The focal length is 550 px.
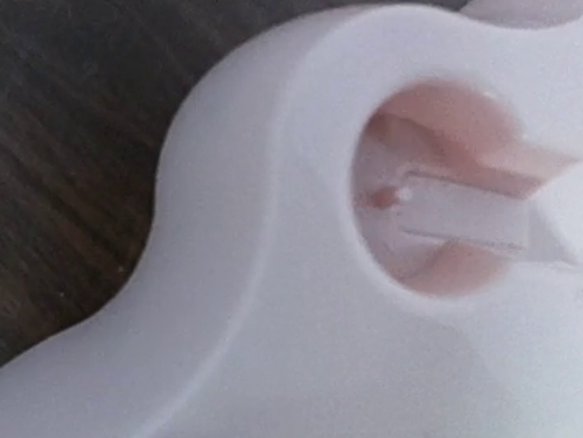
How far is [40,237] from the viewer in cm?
11.3

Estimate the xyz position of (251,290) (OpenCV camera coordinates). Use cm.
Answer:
(-0.5, 1.0, 7.4)

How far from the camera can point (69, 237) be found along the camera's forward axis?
0.115 metres

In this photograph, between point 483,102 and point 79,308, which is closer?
point 483,102

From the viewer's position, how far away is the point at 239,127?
0.274 ft

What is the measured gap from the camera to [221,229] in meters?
0.081

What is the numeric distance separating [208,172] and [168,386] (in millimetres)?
35

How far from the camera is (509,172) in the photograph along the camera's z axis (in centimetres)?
9.5

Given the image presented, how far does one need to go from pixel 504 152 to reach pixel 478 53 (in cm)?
1.7

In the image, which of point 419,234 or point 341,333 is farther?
point 419,234

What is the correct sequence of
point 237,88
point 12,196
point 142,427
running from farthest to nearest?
point 12,196
point 237,88
point 142,427

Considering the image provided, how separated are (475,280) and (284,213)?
0.035 m

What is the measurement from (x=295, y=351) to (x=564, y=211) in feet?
0.337

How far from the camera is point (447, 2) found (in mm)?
143

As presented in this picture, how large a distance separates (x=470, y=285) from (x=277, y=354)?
0.111ft

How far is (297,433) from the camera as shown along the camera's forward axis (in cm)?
7.5

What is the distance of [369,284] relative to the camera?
0.258 ft

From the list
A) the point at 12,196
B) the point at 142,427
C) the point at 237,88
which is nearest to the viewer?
the point at 142,427

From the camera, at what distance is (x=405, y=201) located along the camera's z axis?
0.319 ft

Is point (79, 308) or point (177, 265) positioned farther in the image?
point (79, 308)

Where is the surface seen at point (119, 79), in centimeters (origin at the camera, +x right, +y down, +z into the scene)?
(-3.9, -3.2, 11.9)

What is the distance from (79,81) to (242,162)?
0.059 meters

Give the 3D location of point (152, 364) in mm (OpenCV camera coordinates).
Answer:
(-20, 22, 78)
